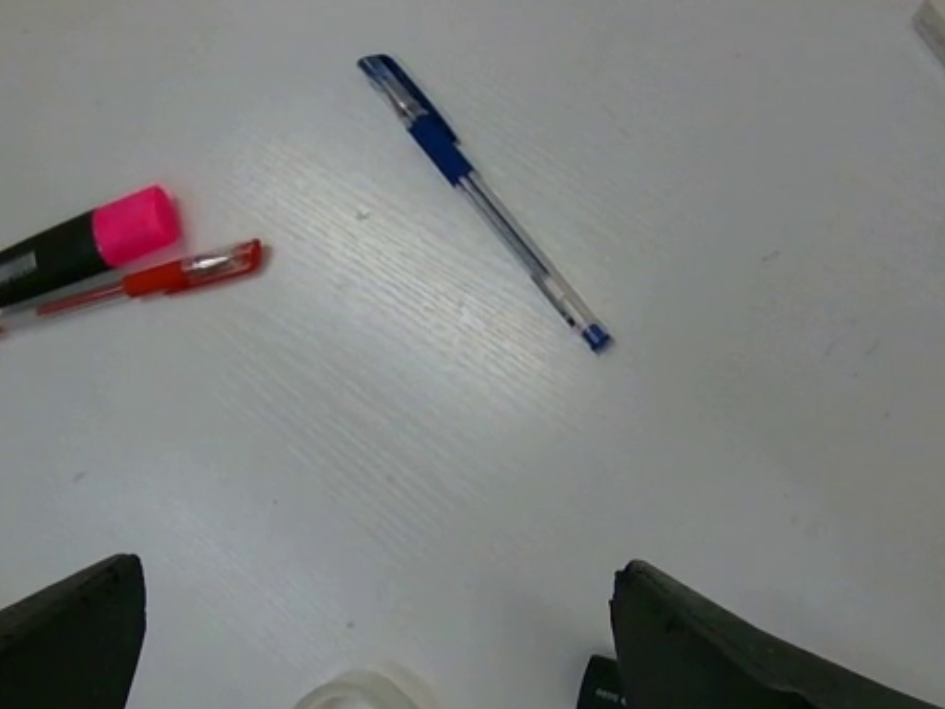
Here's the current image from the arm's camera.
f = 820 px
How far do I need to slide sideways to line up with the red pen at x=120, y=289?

left 12.2 cm

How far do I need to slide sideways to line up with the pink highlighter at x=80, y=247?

left 13.8 cm

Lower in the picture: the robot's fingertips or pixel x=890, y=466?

the robot's fingertips

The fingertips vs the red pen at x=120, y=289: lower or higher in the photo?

lower

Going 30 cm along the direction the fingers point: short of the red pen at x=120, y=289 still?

no

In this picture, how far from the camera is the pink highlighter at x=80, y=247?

35.5 cm

